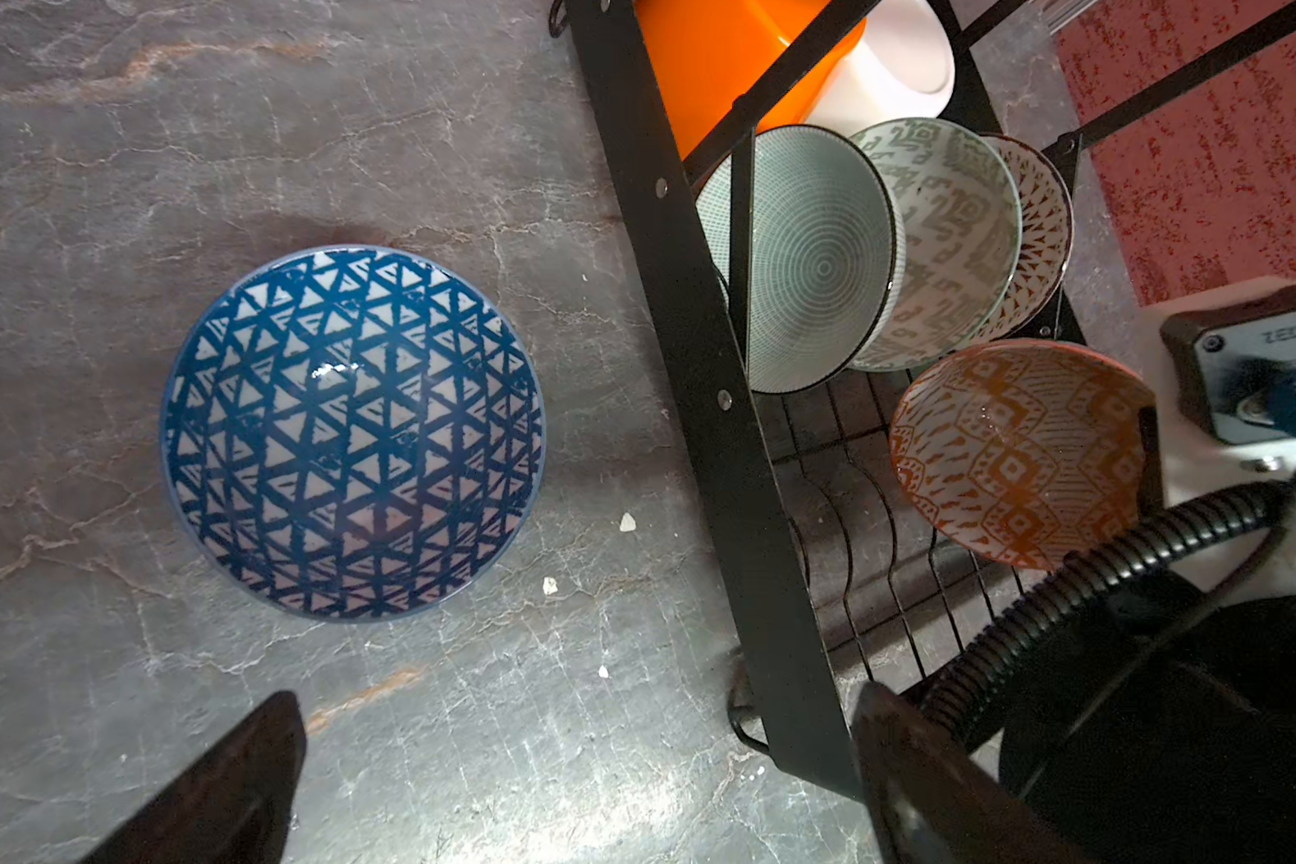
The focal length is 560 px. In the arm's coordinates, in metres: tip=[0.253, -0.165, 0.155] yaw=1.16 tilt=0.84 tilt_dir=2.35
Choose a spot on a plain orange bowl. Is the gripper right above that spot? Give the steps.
Plain orange bowl: pixel (735, 16)
Going straight down, the gripper lands at: (429, 643)
Offset right in the picture ≈ 0.097 m
Offset up in the picture ≈ 0.244 m
Picture right, in the arm's axes = (cos(yaw), sin(yaw)) = (cos(1.16), sin(1.16)) = (0.399, 0.917)
Picture up, in the arm's axes = (-sin(yaw), cos(yaw)) = (-0.917, 0.399)
Move = offset right × picture right + offset up × picture up = 0.097 × (0.399, 0.917) + 0.244 × (-0.917, 0.399) = (-0.185, 0.186) m
Target = tip + move = (0.253, -0.165) + (-0.185, 0.186) = (0.068, 0.021) m
Distance to move = √((-0.185)² + 0.186²) = 0.262 m
Lined up (within 0.02 m)? 0.262 ≥ 0.02, so no
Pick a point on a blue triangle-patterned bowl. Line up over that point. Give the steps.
Blue triangle-patterned bowl: pixel (351, 432)
Going straight down, the gripper lands at: (429, 643)
Offset right in the picture ≈ -0.039 m
Offset up in the picture ≈ 0.076 m
Picture right, in the arm's axes = (cos(yaw), sin(yaw)) = (cos(1.16), sin(1.16)) = (0.399, 0.917)
Picture up, in the arm's axes = (-sin(yaw), cos(yaw)) = (-0.917, 0.399)
Move = offset right × picture right + offset up × picture up = -0.039 × (0.399, 0.917) + 0.076 × (-0.917, 0.399) = (-0.085, -0.005) m
Target = tip + move = (0.253, -0.165) + (-0.085, -0.005) = (0.168, -0.170) m
Distance to move = √((-0.085)² + (-0.005)²) = 0.085 m
Lined up to begin with (within 0.02 m)? 0.085 ≥ 0.02, so no
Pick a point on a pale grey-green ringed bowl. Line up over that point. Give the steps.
Pale grey-green ringed bowl: pixel (803, 262)
Going straight down, the gripper lands at: (429, 643)
Offset right in the picture ≈ 0.150 m
Offset up in the picture ≈ 0.157 m
Picture right, in the arm's axes = (cos(yaw), sin(yaw)) = (cos(1.16), sin(1.16)) = (0.399, 0.917)
Picture up, in the arm's axes = (-sin(yaw), cos(yaw)) = (-0.917, 0.399)
Move = offset right × picture right + offset up × picture up = 0.150 × (0.399, 0.917) + 0.157 × (-0.917, 0.399) = (-0.084, 0.200) m
Target = tip + move = (0.253, -0.165) + (-0.084, 0.200) = (0.169, 0.035) m
Distance to move = √((-0.084)² + 0.200²) = 0.217 m
Lined up to begin with (within 0.02 m)? 0.217 ≥ 0.02, so no
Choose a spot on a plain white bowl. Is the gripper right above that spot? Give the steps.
Plain white bowl: pixel (897, 57)
Going straight down, the gripper lands at: (429, 643)
Offset right in the picture ≈ 0.231 m
Offset up in the picture ≈ 0.295 m
Picture right, in the arm's axes = (cos(yaw), sin(yaw)) = (cos(1.16), sin(1.16)) = (0.399, 0.917)
Picture up, in the arm's axes = (-sin(yaw), cos(yaw)) = (-0.917, 0.399)
Move = offset right × picture right + offset up × picture up = 0.231 × (0.399, 0.917) + 0.295 × (-0.917, 0.399) = (-0.178, 0.330) m
Target = tip + move = (0.253, -0.165) + (-0.178, 0.330) = (0.075, 0.165) m
Distance to move = √((-0.178)² + 0.330²) = 0.375 m
Lined up (within 0.02 m)? 0.375 ≥ 0.02, so no
